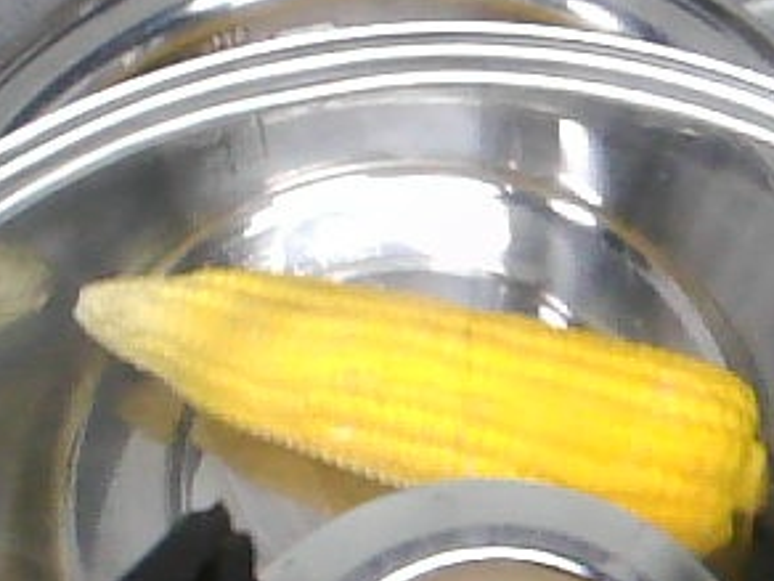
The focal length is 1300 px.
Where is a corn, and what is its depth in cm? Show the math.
Pixel: (404, 388)
Endpoints: (77, 316), (763, 467)
Size in the image = sqrt((763 - 77)^2 + (467 - 316)^2) = 702 px
Actual size ≈ 14.9 cm
Depth = focal length * actual size / size in the image = 1300 * 14.9 / 702 = 27.6 cm
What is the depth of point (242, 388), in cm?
26.7
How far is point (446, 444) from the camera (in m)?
0.255
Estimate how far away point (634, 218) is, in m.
0.348
